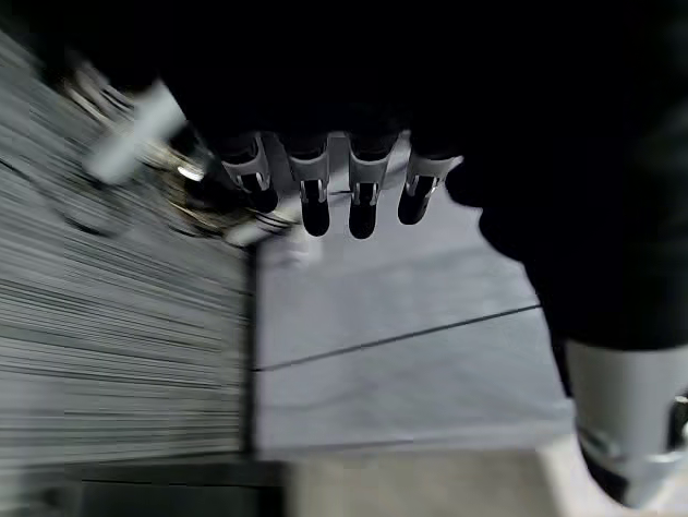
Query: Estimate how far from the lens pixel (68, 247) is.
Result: 64 cm
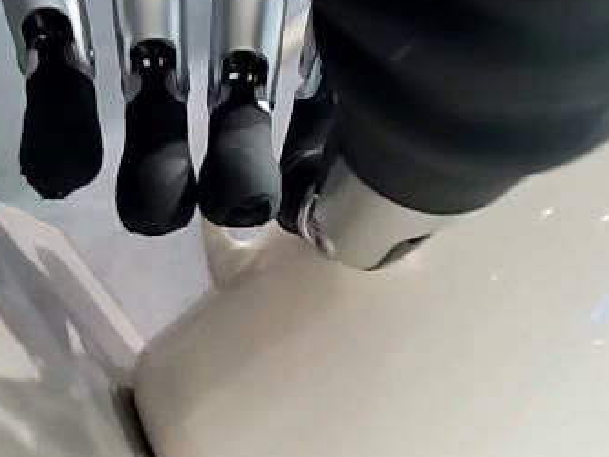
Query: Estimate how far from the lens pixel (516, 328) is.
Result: 13 cm
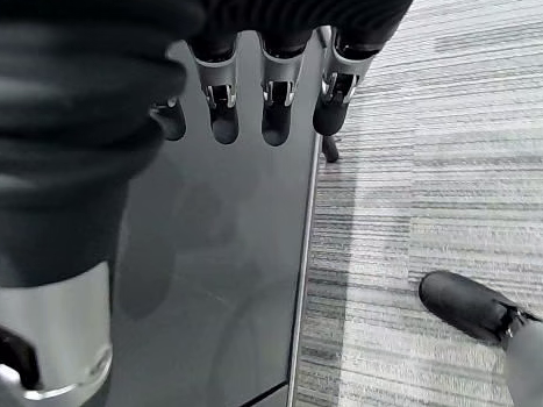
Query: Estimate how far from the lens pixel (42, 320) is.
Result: 6 cm
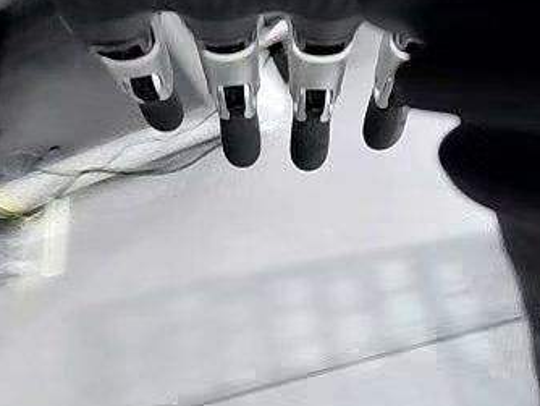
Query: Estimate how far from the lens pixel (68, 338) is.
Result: 69 cm
